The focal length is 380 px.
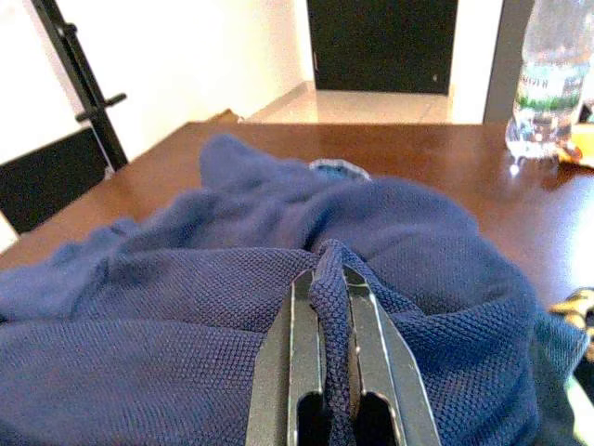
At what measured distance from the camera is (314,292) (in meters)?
0.086

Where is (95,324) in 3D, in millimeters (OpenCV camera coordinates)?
(-71, 37, 133)

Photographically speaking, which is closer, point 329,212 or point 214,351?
point 214,351

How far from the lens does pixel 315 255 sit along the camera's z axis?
0.426 feet

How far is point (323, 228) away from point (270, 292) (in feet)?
0.169

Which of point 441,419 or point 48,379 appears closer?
point 441,419

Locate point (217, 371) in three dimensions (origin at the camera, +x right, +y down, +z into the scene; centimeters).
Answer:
(-2.2, 4.2, 10.4)

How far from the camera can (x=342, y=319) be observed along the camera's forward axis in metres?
0.081

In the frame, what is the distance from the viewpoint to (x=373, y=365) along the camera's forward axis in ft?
0.232

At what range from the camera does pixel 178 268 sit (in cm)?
14.6

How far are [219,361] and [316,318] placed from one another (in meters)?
0.040

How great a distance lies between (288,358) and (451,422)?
46 millimetres

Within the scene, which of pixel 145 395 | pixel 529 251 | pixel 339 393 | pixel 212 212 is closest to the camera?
pixel 339 393

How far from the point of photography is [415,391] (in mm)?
67

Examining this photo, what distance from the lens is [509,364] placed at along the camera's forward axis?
0.095 metres

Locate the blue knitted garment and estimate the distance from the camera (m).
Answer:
(233, 279), 0.132 m

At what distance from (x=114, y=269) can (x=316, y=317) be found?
4.42 inches

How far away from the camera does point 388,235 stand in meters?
0.149
